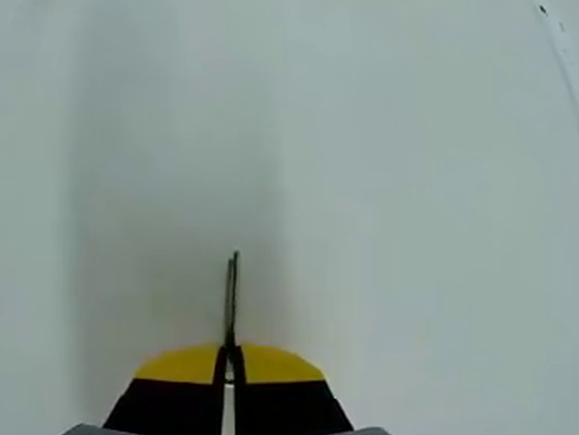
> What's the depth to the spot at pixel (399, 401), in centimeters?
Close to 14.7 cm.
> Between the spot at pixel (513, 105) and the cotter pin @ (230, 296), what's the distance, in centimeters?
Close to 21.0 cm.
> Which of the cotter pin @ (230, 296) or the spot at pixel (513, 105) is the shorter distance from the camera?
That would be the cotter pin @ (230, 296).
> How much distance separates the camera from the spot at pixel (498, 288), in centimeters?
Roughly 16.9 cm from the viewpoint.
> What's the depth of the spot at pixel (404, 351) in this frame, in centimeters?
Roughly 15.0 cm from the viewpoint.
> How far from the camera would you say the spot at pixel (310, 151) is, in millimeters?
Roughly 147 mm.
